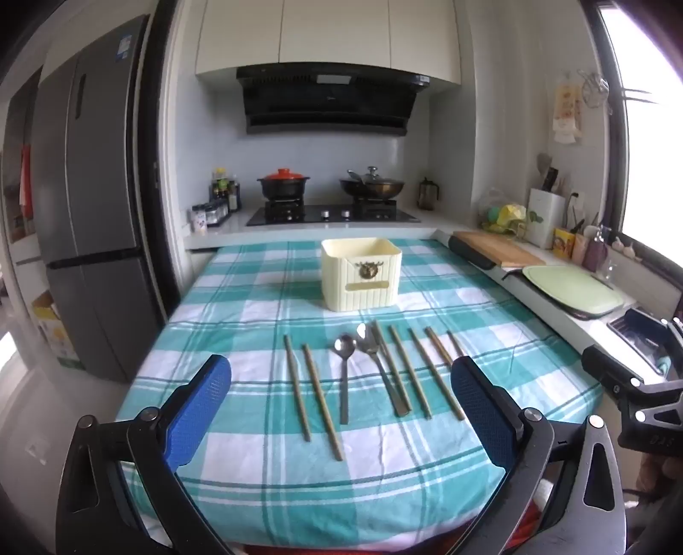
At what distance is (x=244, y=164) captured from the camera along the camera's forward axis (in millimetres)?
1314

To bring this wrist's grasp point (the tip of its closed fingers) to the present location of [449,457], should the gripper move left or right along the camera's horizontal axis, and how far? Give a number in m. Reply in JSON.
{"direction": "right", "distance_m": 0.136}

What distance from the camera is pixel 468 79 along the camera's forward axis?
0.88 meters

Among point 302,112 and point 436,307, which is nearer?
point 436,307

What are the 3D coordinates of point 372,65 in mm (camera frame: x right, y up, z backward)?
(147, 962, -872)

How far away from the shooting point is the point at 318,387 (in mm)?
369

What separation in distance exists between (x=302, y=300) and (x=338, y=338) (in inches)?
7.25

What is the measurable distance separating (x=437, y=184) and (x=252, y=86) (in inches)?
44.58

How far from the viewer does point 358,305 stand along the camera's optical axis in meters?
0.57

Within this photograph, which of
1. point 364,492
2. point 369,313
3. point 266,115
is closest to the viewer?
point 364,492

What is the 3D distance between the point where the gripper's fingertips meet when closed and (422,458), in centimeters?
23.8

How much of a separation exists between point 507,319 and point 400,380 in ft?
1.11

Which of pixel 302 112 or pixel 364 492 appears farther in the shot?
pixel 302 112

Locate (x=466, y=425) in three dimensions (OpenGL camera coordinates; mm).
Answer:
(175, -196, -294)

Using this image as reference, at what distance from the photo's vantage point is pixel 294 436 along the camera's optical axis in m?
0.29

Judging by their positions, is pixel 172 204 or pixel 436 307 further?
pixel 172 204

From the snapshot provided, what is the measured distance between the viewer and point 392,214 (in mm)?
1207

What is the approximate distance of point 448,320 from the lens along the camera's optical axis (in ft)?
1.75

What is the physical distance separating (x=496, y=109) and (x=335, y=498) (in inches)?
58.01

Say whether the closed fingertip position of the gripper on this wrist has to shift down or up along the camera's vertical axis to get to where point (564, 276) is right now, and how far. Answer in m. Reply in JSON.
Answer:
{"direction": "up", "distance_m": 0.054}

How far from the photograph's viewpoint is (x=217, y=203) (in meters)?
1.03

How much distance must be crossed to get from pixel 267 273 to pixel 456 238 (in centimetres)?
66.4

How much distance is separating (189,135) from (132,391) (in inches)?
39.94

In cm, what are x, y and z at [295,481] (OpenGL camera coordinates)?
(-4.9, -22.1, -23.1)

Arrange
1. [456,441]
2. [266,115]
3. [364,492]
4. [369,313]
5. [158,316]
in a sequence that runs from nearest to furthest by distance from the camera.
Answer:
[364,492] < [456,441] < [369,313] < [158,316] < [266,115]

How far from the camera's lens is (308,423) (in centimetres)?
31.0

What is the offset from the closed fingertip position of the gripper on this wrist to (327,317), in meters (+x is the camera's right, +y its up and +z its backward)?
(-0.025, -0.038, -0.415)
